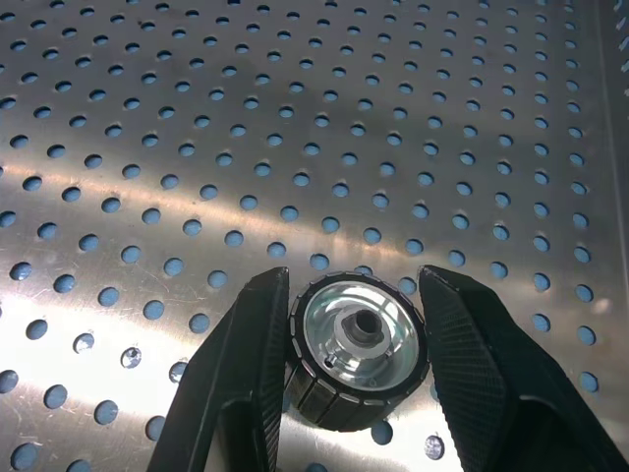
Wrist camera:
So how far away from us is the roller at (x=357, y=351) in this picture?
95 millimetres
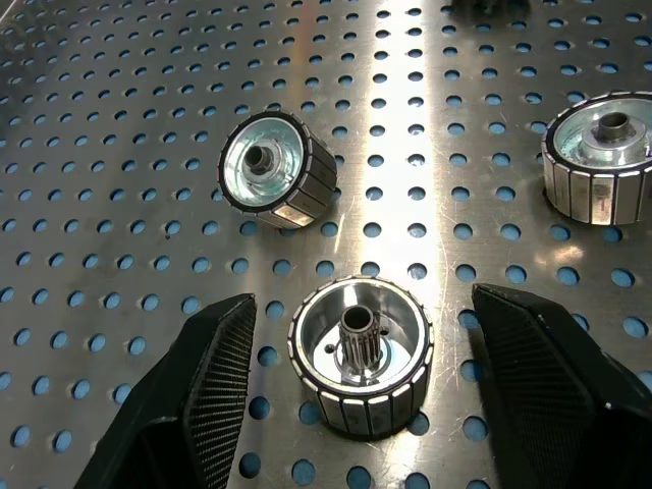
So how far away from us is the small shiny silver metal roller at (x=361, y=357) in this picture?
98 millimetres
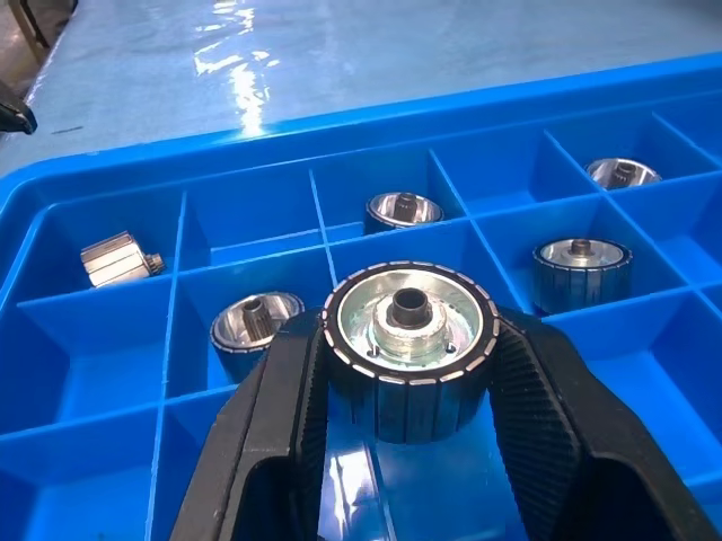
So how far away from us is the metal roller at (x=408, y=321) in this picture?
83 millimetres
